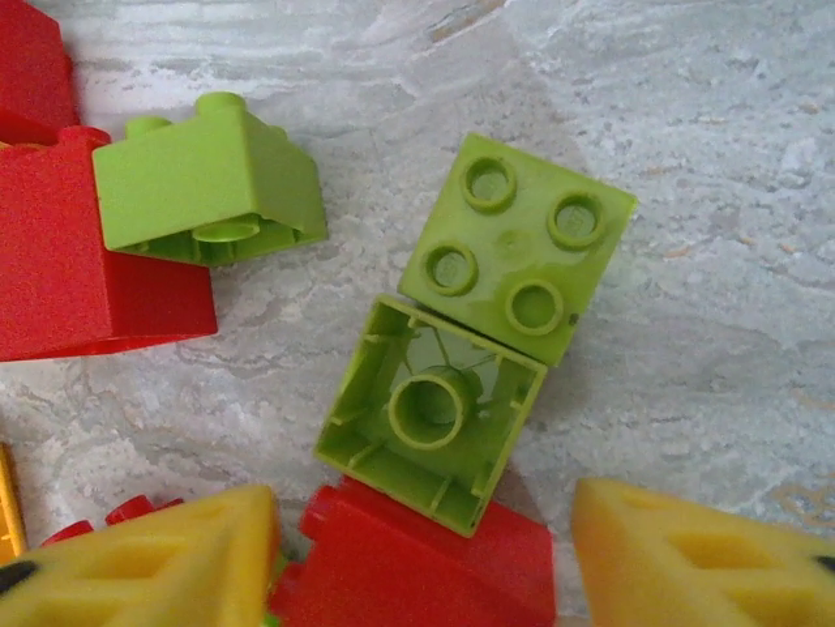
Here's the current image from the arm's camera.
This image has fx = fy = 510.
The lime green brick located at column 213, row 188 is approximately 4.2cm in width.
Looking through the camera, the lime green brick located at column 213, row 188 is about 8.8cm away.
